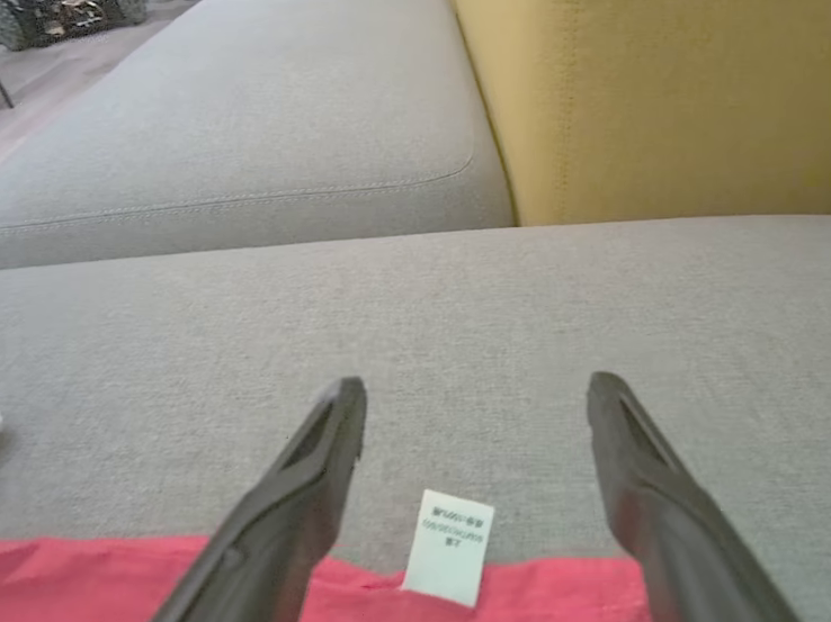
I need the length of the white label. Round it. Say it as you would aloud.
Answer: four centimetres
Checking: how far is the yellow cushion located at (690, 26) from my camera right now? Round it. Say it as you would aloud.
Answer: thirty-nine centimetres
